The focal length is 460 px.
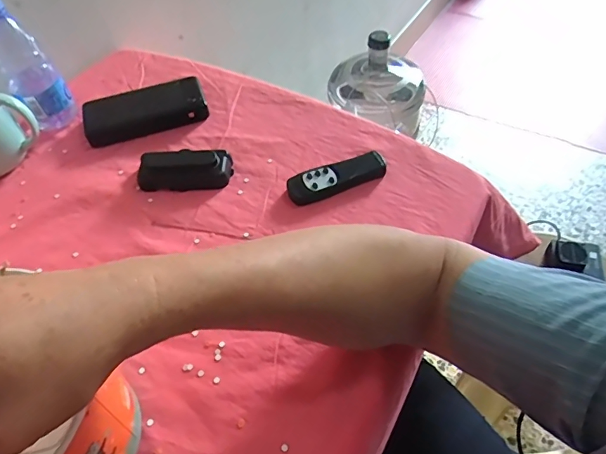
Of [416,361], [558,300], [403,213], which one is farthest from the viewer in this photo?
[403,213]

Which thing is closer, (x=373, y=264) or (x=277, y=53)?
(x=373, y=264)

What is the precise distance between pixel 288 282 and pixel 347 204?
0.791 ft

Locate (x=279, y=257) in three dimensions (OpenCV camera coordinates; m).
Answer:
(-0.014, 0.019, 0.289)

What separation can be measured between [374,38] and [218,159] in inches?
33.09

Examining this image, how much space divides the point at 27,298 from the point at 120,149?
42.0 centimetres

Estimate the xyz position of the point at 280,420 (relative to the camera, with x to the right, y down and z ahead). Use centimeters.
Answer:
(-1.9, 15.9, 38.1)

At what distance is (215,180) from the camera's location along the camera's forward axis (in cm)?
54.1

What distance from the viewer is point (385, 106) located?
4.062ft

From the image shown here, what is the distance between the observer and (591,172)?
1710 millimetres

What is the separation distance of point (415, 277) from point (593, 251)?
599mm

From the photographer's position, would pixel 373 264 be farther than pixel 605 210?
No

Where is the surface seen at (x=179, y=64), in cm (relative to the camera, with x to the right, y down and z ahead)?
(-18.5, -24.4, 69.4)

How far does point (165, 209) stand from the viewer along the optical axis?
1.710ft

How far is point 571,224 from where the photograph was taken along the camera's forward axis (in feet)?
4.98

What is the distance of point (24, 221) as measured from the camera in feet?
1.71

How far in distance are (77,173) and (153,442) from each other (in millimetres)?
340

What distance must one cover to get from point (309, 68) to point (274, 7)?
19.9cm

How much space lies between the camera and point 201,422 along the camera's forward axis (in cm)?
38.2

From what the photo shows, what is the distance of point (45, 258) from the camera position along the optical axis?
0.49 m

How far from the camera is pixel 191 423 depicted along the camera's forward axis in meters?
0.38

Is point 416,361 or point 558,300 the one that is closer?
point 558,300

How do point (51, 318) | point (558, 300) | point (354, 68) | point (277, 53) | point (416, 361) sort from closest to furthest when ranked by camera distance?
point (51, 318) → point (558, 300) → point (416, 361) → point (354, 68) → point (277, 53)
